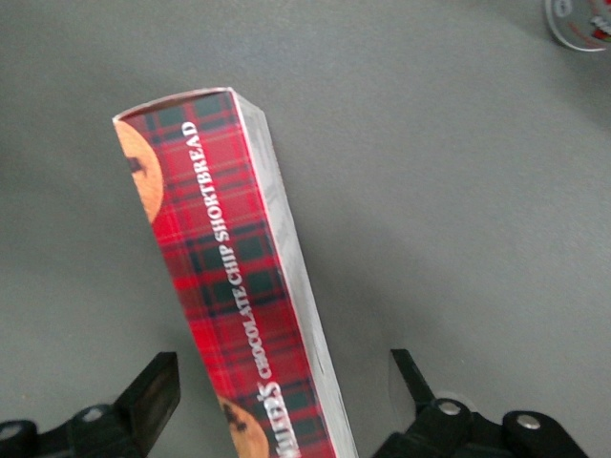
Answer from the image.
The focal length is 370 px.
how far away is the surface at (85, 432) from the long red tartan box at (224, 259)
About 6.1cm.
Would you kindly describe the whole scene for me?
A long red tartan box of chocolate chip shortbread lies at an angle on a plain grey surface. Two black gripper fingers are visible at the bottom left and bottom right. Part of a round object with a pale rim shows in the top right corner.
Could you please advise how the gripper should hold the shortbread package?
Gently, across its narrow width.
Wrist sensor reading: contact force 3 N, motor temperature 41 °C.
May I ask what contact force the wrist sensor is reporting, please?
3 N
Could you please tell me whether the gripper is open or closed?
It is open.
